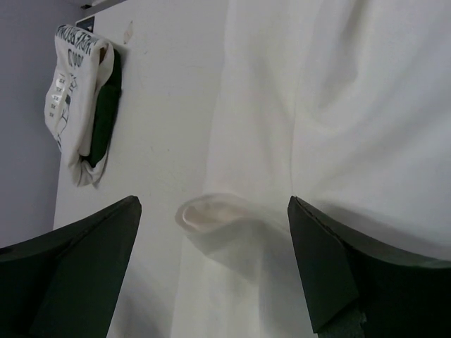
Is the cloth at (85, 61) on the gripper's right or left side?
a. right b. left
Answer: b
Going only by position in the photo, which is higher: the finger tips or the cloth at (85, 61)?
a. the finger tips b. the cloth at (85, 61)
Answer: b
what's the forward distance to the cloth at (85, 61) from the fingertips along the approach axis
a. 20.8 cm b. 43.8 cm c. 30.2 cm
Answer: c
